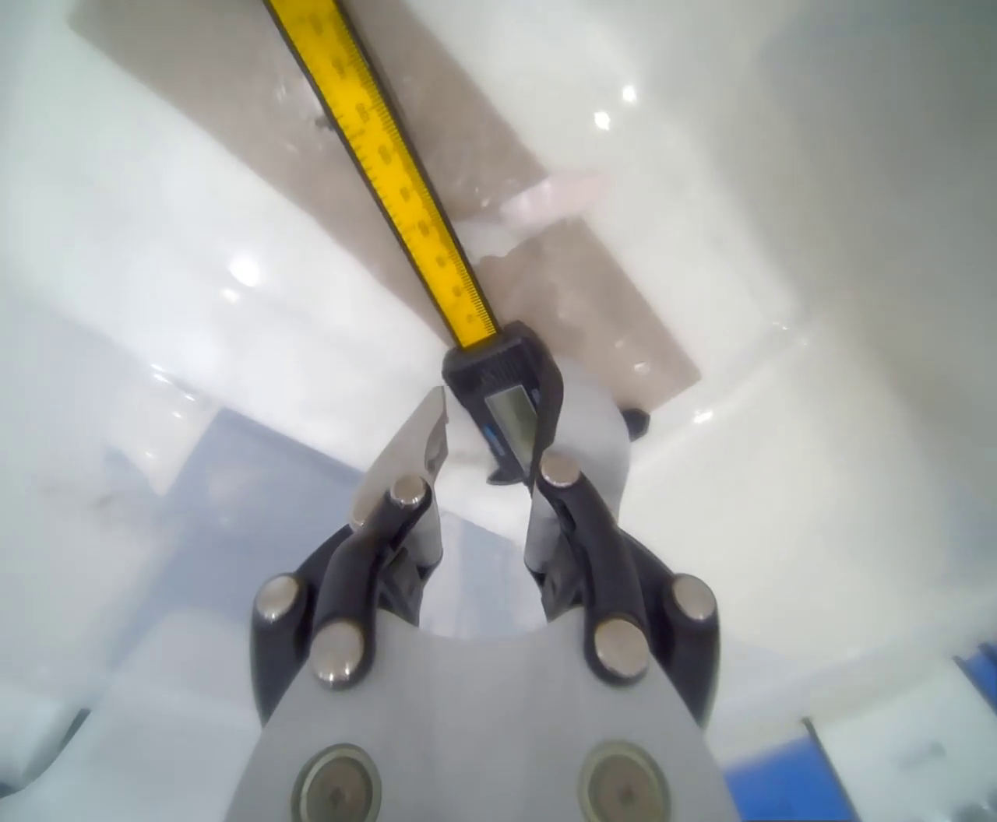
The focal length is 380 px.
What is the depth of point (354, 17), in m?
0.082
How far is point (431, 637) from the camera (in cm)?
6.1
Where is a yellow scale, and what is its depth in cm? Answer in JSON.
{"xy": [320, 35], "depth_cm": 7.9}
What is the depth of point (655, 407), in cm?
15.2
